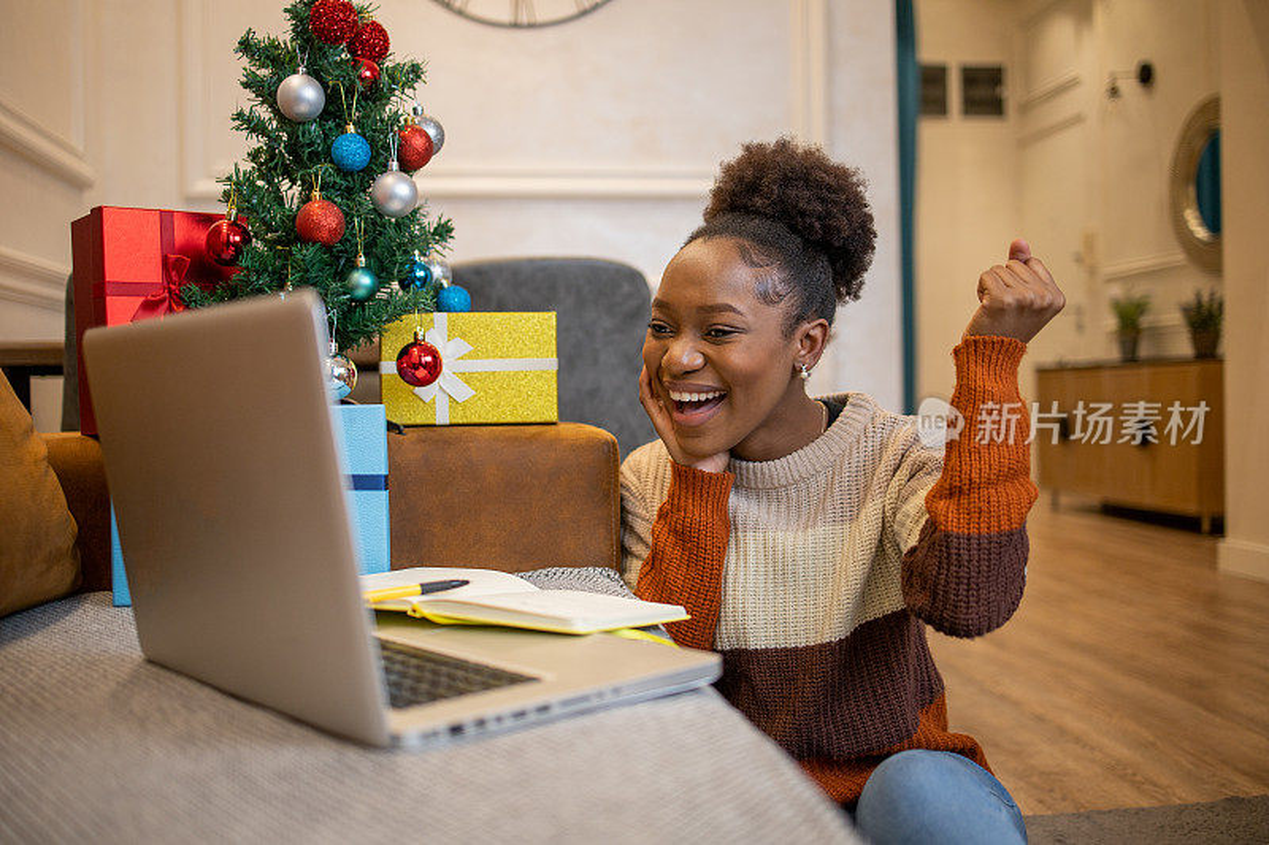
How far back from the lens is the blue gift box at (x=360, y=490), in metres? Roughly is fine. Roughly 1.35 m from the viewpoint.
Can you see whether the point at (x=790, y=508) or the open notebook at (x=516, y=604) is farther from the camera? The point at (x=790, y=508) is more distant.
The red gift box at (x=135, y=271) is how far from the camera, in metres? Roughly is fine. About 1.44 m.
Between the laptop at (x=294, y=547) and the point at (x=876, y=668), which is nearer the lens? The laptop at (x=294, y=547) sits closer.
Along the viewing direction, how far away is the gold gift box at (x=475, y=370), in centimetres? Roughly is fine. Around 155 cm.
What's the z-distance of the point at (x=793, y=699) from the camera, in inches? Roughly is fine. Depth: 57 in.
